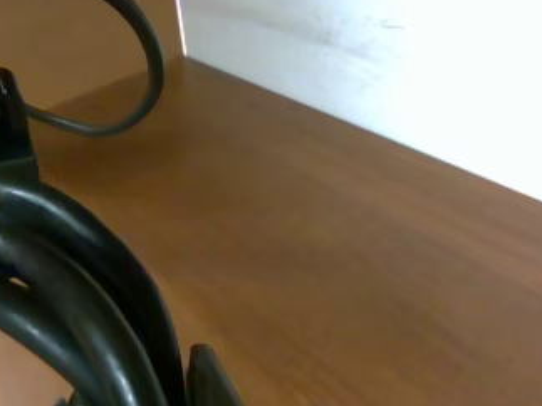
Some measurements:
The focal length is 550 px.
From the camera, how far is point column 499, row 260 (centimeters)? About 65.9 cm from the camera.
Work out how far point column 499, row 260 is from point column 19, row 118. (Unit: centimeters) ~60.7 cm
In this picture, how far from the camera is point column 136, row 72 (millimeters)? It's roughly 1107 mm from the lens.
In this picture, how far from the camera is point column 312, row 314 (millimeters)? Point column 312, row 314 sits about 596 mm away.
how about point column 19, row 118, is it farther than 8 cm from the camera yes
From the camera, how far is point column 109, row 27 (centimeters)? Its depth is about 101.9 cm.
